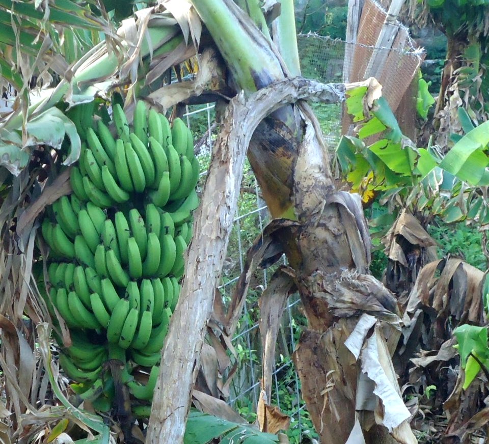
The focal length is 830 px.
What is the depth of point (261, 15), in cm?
234.6
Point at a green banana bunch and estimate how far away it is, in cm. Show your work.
Location: (120, 248)
Edges: (100, 408), (140, 103)
Apparent size = sqrt((140 - 100)**2 + (408 - 103)**2) = 308 px
Real size ~ 81.3 cm
Depth = focal length * real size / apparent size = 830 * 81.3 / 308 = 219.1 cm
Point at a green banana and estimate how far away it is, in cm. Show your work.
Location: (122, 235)
Edges: (120, 211), (125, 264)
Apparent size = sqrt((125 - 120)**2 + (264 - 211)**2) = 53 px
Real size ~ 13.9 cm
Depth = focal length * real size / apparent size = 830 * 13.9 / 53 = 217.7 cm
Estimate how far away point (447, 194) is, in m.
3.35
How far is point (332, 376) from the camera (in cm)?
247.6
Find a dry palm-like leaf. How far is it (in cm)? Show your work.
Location: (273, 321)
Edges: (261, 429), (279, 269)
Apparent size = sqrt((279 - 261)**2 + (429 - 269)**2) = 161 px
Real size ~ 50.1 cm
Depth = focal length * real size / apparent size = 830 * 50.1 / 161 = 258.3 cm
